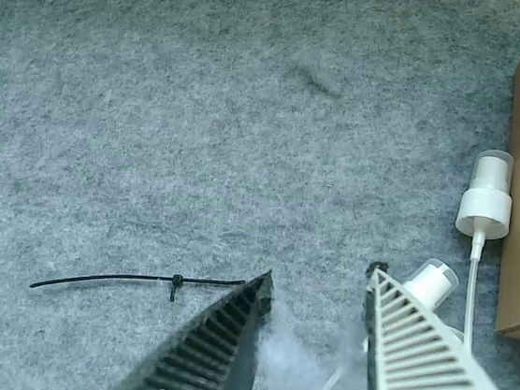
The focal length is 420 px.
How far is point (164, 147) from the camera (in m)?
0.24
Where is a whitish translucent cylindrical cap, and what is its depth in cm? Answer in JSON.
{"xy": [435, 281], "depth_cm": 18.9}
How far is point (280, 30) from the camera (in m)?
0.27
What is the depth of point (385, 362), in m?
0.09
